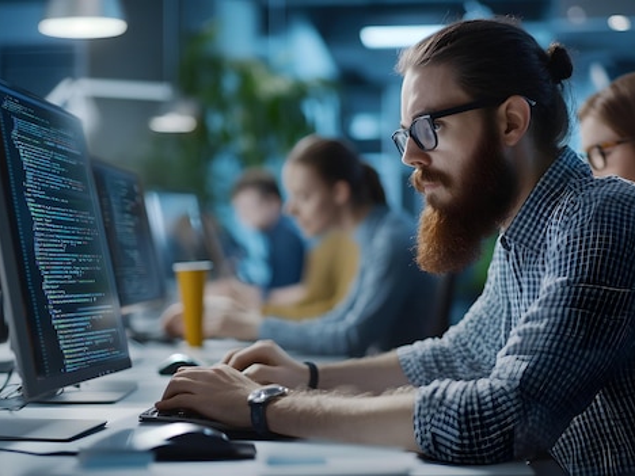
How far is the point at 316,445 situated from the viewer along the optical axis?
3.77ft

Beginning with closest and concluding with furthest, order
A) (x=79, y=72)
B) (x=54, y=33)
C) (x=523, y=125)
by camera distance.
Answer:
(x=523, y=125), (x=54, y=33), (x=79, y=72)

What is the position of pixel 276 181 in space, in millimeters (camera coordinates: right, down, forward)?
(-248, -342, 5644)

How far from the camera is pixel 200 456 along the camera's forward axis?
3.58ft

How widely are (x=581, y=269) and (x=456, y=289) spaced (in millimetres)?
2182

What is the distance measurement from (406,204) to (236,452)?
4.84 metres

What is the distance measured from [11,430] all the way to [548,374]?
0.73 m

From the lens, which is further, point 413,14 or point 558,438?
point 413,14

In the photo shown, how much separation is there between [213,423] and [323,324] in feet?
4.95

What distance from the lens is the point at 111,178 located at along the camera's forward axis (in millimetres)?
2209

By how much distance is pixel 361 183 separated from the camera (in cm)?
355

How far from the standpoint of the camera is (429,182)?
1470 mm

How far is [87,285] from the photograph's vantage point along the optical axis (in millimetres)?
1456

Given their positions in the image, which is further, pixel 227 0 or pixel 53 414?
pixel 227 0

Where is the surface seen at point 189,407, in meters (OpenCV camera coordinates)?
(-0.18, 0.24, 1.31)

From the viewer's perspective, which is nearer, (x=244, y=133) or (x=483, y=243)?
(x=483, y=243)

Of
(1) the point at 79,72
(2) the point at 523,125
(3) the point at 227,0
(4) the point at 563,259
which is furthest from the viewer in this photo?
(3) the point at 227,0

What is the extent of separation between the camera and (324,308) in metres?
3.84

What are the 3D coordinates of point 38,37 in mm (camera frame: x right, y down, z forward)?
(-1466, -1057, 4993)

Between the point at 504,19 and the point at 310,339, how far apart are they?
4.41ft

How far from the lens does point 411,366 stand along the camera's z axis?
1.72m

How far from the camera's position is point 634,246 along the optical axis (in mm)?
1166

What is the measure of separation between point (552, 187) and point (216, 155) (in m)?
4.51
